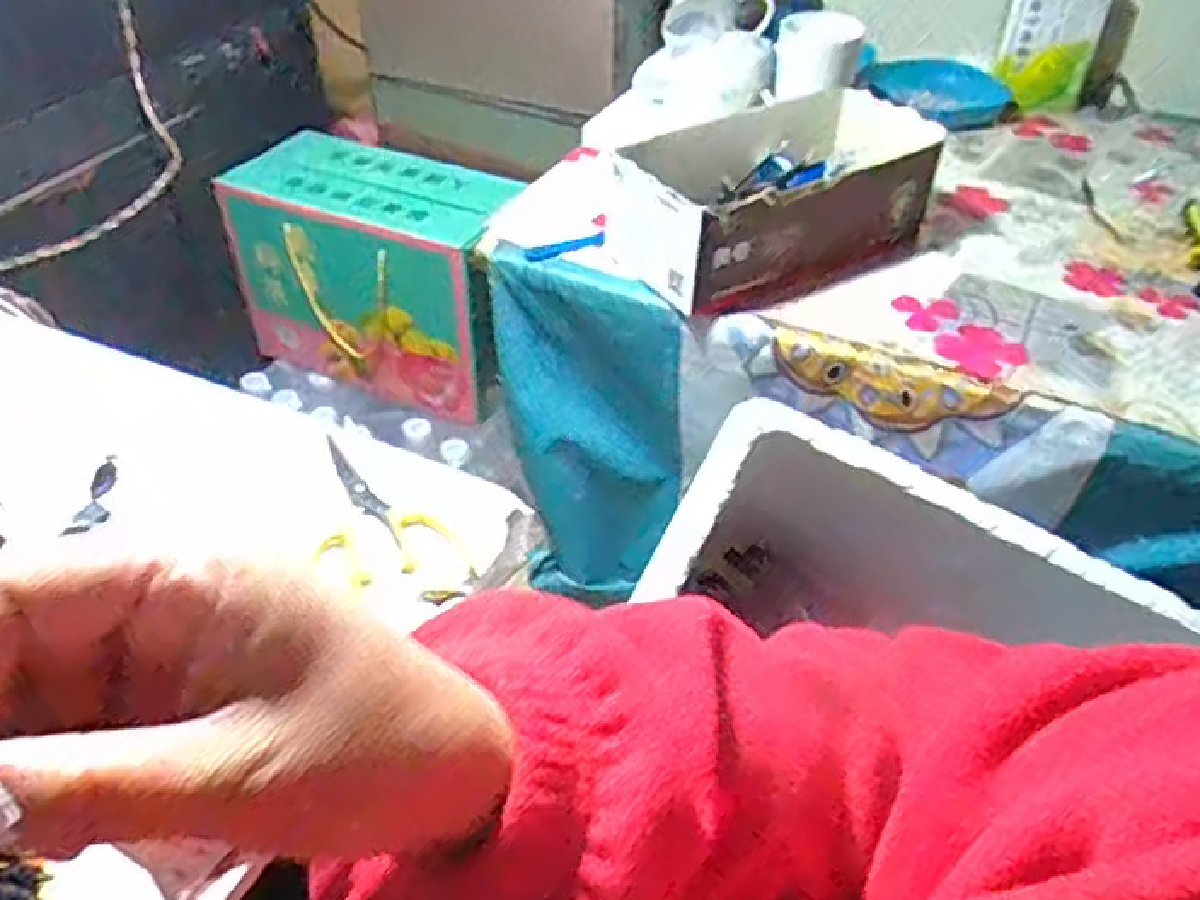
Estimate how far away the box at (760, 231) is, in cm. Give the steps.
Edge pixels: (608, 240), (945, 144)
Actual size ≈ 29.5 cm
Size in pixels = √((945 - 608)² + (240 - 144)²) = 350 px
Focal length ≈ 960 px
Depth = focal length · actual size / size in pixels = 960 · 29.5 / 350 = 80.9 cm
